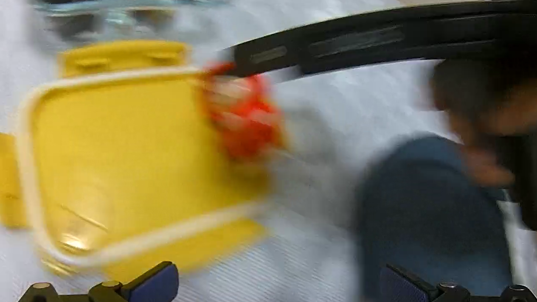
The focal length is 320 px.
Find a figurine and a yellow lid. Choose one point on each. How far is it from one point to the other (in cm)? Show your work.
Figurine: at (247, 120), depth ≈ 21.7 cm
Yellow lid: at (129, 150), depth ≈ 20.1 cm
Difference in the image plane ≈ 8.4 cm
Depth difference = 21.7 − 20.1 = 1.6 cm
Total distance = √(difference in the image plane² + depth difference²) = √(8.4² + 1.6²) = 8.6 cm
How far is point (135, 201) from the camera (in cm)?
19.1
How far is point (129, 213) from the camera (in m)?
0.185
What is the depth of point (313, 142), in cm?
31.2
